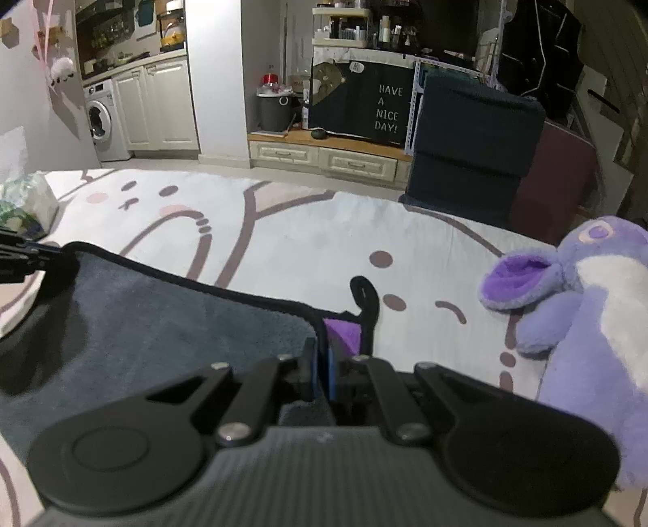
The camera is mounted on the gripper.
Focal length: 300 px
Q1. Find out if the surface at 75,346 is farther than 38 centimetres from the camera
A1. nope

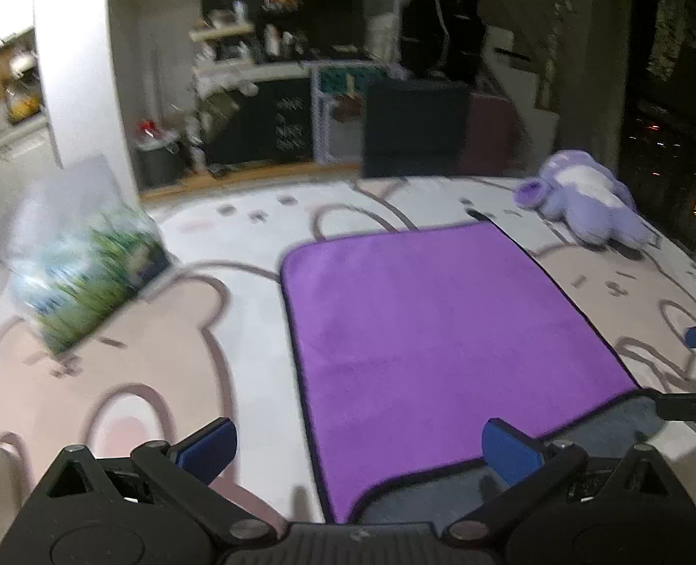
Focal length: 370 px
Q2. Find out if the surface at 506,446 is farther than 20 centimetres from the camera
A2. nope

